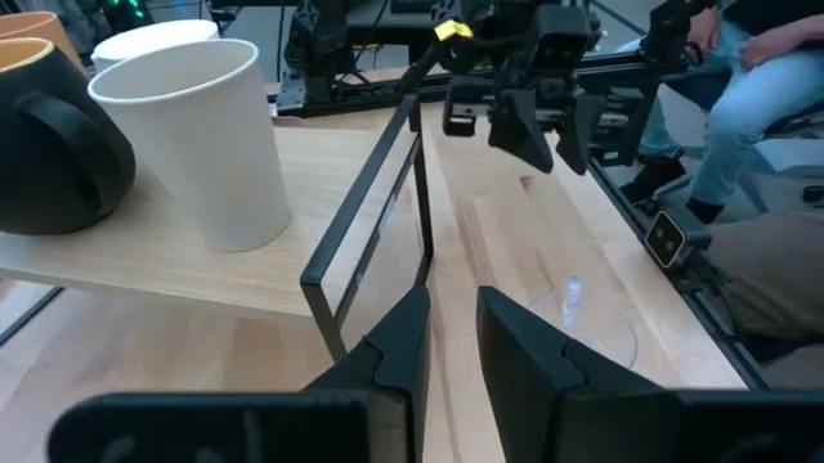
| side shift to align with the beige cup at (39, 23) | Left 0.31 m |
| the black frame rail at (330, 319) sideways distance from gripper | Left 0.05 m |
| fingertips to the handle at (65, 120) | Left 0.20 m, up 0.04 m, forward 0.14 m |
| the black frame rail at (330, 319) z distance from camera | 0.21 m |
| camera range to the beige cup at (39, 23) | 0.33 m |
